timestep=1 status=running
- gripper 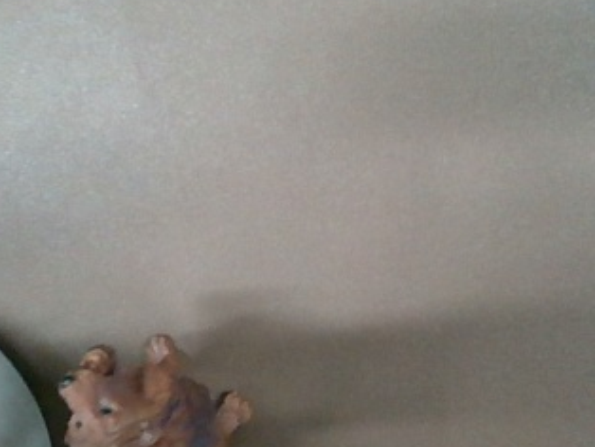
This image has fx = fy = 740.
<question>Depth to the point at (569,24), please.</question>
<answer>Roughly 202 mm.</answer>
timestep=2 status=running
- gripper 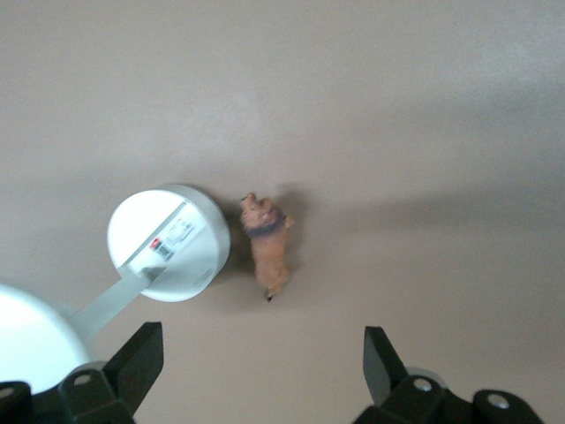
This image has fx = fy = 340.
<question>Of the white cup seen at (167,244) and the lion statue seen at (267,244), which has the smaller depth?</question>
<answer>The lion statue is in front.</answer>
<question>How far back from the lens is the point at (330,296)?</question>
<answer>The camera is 361 mm from the point at (330,296).</answer>
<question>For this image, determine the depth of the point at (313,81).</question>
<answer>Approximately 307 mm.</answer>
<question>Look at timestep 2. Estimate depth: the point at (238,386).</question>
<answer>414 mm.</answer>
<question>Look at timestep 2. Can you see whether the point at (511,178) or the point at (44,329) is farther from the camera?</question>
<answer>My answer is the point at (511,178).</answer>
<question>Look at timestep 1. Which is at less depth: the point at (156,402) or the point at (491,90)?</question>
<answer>That's the point at (156,402).</answer>
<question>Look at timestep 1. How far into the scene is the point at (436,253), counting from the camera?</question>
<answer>Close to 216 mm.</answer>
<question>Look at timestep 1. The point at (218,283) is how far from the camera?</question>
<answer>Close to 224 mm.</answer>
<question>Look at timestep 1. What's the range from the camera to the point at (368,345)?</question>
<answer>About 224 mm.</answer>
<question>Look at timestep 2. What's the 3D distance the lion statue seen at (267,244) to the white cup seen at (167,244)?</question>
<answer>Estimated: 120 mm.</answer>
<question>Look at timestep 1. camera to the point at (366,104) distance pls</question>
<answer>210 mm from the camera.</answer>
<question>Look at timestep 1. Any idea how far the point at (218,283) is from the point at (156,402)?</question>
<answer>~61 mm</answer>
